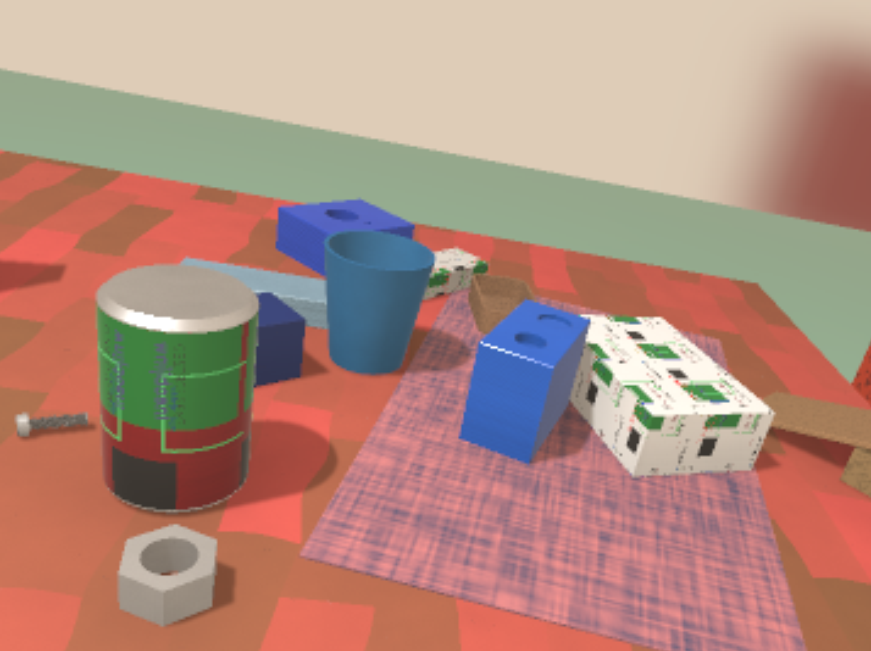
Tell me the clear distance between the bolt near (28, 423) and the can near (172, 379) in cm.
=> 2.9
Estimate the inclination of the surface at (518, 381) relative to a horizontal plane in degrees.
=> 90
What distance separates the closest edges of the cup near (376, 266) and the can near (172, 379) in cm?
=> 11.7
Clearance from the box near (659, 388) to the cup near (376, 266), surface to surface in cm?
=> 10.7
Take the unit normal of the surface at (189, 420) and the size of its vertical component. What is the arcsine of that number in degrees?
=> 0
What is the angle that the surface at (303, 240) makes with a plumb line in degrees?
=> 0
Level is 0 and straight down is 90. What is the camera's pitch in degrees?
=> 24
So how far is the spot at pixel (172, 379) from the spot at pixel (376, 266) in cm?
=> 25.5
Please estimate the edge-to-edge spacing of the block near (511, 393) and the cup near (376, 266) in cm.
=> 6.5
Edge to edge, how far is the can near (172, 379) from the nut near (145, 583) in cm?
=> 3.0
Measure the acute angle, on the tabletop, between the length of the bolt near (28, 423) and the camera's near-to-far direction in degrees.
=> 60
